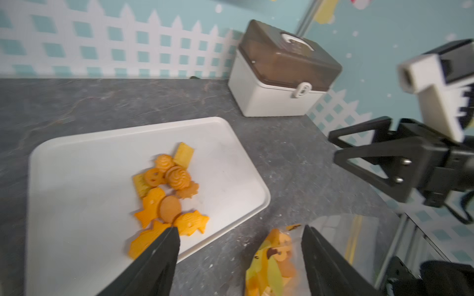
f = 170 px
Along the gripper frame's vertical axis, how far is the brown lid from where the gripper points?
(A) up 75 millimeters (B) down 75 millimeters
A
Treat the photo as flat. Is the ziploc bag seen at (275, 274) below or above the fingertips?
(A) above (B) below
B
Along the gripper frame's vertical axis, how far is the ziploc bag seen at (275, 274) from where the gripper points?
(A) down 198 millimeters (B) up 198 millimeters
A
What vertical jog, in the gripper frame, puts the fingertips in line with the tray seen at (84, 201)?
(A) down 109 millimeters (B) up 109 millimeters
A
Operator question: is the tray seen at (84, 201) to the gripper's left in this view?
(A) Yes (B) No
A
